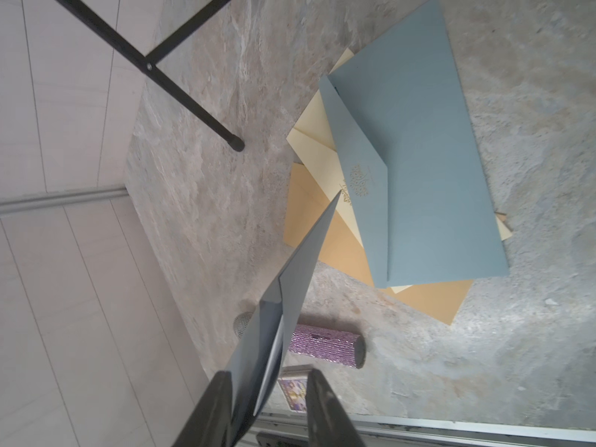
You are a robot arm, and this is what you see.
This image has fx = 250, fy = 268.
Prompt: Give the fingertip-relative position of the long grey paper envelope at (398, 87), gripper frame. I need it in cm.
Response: 12.1 cm to the right, 10.0 cm up, 20.4 cm forward.

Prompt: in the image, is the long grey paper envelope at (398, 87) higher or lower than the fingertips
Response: Higher.

